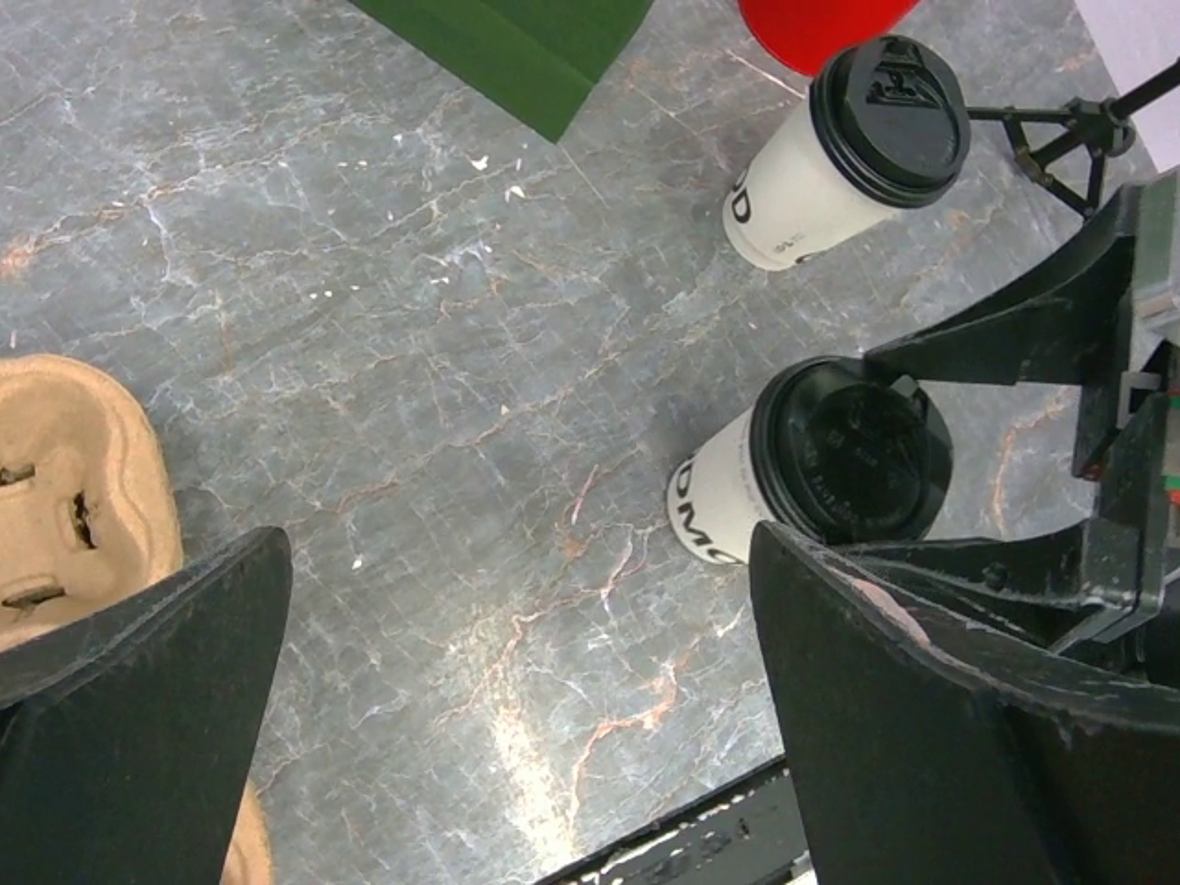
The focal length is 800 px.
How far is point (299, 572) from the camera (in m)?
0.354
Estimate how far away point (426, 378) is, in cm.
39.7
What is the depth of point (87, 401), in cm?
27.1
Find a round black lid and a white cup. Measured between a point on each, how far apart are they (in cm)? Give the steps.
Round black lid: pixel (891, 120), depth ≈ 38.3 cm
White cup: pixel (858, 161), depth ≈ 38.0 cm
Gap across the image ≈ 2.7 cm
Depth gap = 38.3 − 38.0 = 0.3 cm
Distance = √(gap across the image² + depth gap²) = √(2.7² + 0.3²) = 2.7 cm
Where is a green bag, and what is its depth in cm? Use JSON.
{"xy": [533, 50], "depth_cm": 40.9}
